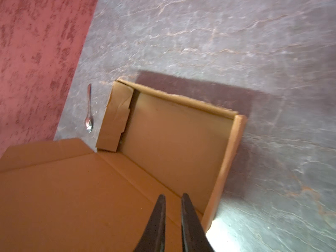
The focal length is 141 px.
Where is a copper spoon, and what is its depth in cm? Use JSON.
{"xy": [88, 111], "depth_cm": 48.0}
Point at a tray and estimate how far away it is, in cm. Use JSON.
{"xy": [174, 141], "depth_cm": 28.1}
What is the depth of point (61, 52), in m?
0.585
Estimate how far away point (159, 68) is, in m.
0.329
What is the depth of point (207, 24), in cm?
27.6
